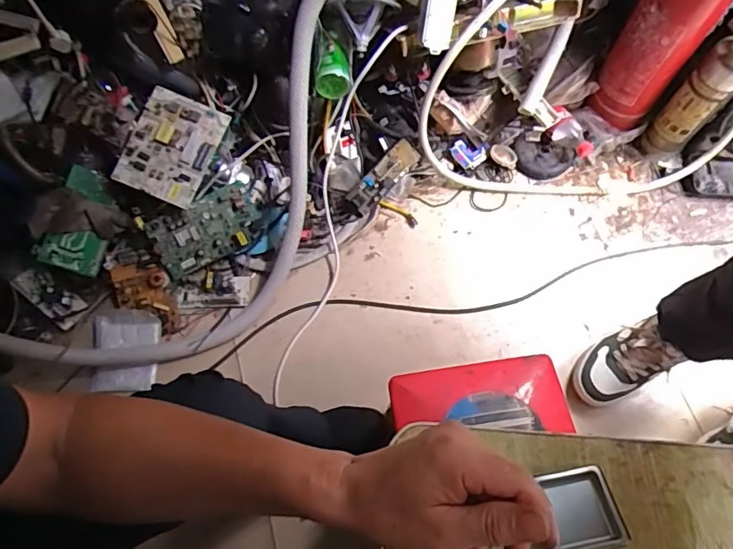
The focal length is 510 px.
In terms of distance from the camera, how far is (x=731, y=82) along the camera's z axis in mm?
983

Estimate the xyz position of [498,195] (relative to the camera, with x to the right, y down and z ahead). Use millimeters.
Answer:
(297, -179, 1157)

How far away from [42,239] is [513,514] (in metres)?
0.959

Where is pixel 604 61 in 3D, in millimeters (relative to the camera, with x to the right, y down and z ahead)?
(512, -458, 1102)

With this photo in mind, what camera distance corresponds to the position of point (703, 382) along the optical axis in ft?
3.019

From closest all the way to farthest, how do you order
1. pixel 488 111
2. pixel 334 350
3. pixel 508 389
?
1. pixel 508 389
2. pixel 334 350
3. pixel 488 111

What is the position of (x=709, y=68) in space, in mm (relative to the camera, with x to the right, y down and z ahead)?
(664, -399, 991)

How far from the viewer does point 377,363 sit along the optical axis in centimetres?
101.0

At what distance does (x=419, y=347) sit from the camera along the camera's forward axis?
1.020m

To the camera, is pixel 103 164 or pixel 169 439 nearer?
pixel 169 439

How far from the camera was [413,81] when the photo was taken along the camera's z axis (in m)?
1.070

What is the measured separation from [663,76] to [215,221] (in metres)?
0.956

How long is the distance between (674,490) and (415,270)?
0.662m

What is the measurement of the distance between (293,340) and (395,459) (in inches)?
28.27

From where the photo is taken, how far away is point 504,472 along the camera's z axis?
31.3 centimetres

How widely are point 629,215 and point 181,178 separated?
95.2 centimetres

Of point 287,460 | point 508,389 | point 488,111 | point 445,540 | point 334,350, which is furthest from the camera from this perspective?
point 488,111

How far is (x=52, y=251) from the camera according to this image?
94.5 centimetres

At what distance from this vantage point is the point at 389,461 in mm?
330

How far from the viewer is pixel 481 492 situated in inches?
12.44

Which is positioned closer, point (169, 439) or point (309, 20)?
point (169, 439)

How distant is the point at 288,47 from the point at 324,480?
0.836 meters

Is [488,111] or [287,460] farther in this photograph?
[488,111]
